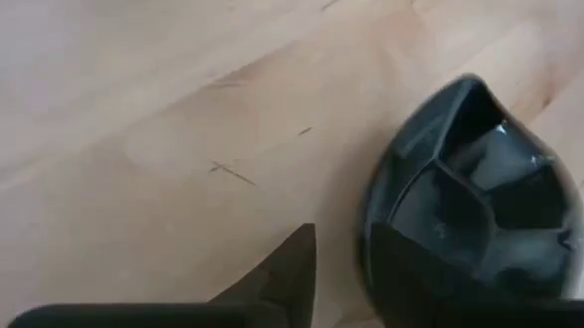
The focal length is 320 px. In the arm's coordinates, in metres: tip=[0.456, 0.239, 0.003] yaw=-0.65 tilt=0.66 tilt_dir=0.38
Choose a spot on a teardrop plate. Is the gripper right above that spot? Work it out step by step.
Teardrop plate: pixel (478, 199)
Spot straight below the gripper: (338, 236)
Gap right in the image ≈ 0.047 m
Gap up in the image ≈ 0.013 m
Image right, in the arm's axes = (cos(yaw), sin(yaw)) = (cos(-0.65), sin(-0.65)) = (0.796, -0.605)
Image up, in the arm's axes = (-sin(yaw), cos(yaw)) = (0.605, 0.796)
Move = gap right × image right + gap up × image up = 0.047 × (0.796, -0.605) + 0.013 × (0.605, 0.796) = (0.045, -0.018) m
Goal = tip + move = (0.456, 0.239) + (0.045, -0.018) = (0.501, 0.221) m
Distance to move = √(0.045² + (-0.018)²) = 0.048 m
Lined up (within 0.02 m)? 0.048 ≥ 0.02, so no
